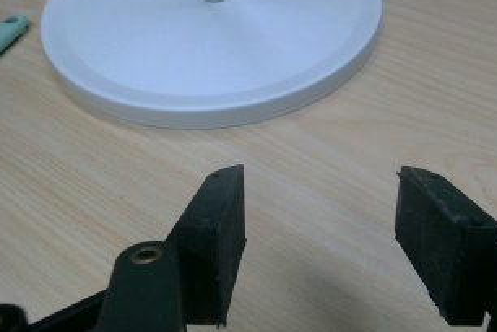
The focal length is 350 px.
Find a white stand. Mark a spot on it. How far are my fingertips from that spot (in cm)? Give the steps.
Where the fingertips would meet: at (319, 191), depth ≈ 11.2 cm
White stand: at (187, 52), depth ≈ 19.3 cm
Forward = object depth - fingertip depth = 19.3 - 11.2 = 8.1 cm
Right of the fingertips ≈ -6.6 cm
Down from the fingertips ≈ -7.1 cm
Distance = √(forward² + right² + down²) = √(8.1² + (-6.6)² + (-7.1)²) = 12.6 cm
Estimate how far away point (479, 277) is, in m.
0.071
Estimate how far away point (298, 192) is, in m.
0.155
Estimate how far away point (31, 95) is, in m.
0.189
